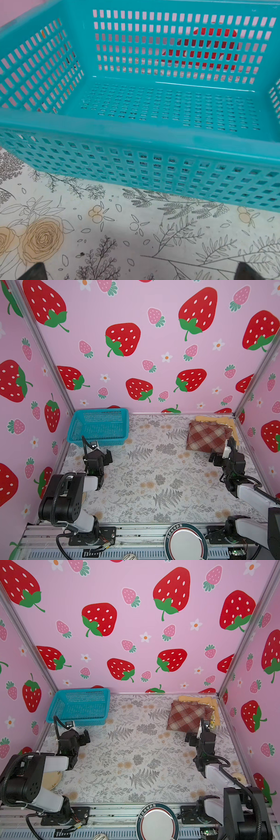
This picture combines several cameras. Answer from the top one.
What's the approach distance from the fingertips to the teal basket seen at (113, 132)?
37 mm

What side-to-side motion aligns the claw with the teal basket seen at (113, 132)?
left 14 mm

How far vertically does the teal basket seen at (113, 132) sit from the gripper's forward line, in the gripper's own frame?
up 55 mm

